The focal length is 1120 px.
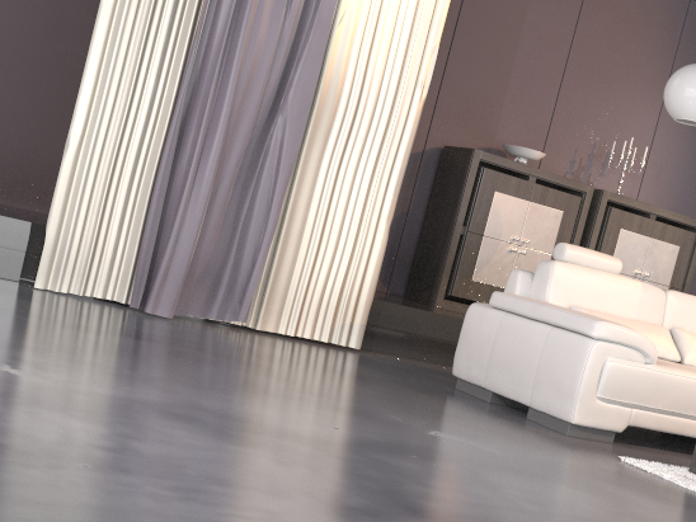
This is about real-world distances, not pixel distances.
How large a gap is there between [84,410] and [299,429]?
0.77 metres

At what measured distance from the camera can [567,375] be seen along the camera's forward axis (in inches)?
197

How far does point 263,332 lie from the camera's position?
6.05 m

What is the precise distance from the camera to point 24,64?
6.29 m

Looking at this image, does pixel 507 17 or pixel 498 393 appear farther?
pixel 507 17

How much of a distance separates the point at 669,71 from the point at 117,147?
4929 millimetres

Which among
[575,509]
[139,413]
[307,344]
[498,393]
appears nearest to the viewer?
[139,413]

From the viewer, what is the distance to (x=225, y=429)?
316cm

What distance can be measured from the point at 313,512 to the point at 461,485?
0.86 metres

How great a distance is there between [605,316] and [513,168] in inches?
83.5

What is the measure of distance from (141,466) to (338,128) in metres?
3.74

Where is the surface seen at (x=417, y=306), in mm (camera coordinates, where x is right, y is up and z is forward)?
(421, -280, 6891)

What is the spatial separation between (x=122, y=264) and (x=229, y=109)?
0.93m

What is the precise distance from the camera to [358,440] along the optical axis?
355 centimetres

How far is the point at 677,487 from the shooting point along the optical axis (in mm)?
4319

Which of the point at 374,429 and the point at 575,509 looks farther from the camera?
the point at 374,429

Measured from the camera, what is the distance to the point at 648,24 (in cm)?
853

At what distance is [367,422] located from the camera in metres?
3.94

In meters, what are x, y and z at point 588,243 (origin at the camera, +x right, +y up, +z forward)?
(1.70, 0.12, 8.05)

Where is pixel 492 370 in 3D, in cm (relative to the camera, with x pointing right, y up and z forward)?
(69, -53, 545)

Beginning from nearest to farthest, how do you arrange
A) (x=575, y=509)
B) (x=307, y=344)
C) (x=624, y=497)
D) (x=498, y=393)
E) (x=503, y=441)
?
1. (x=575, y=509)
2. (x=624, y=497)
3. (x=503, y=441)
4. (x=498, y=393)
5. (x=307, y=344)

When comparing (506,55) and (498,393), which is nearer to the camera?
(498,393)

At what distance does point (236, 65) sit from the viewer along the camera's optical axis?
18.0 ft
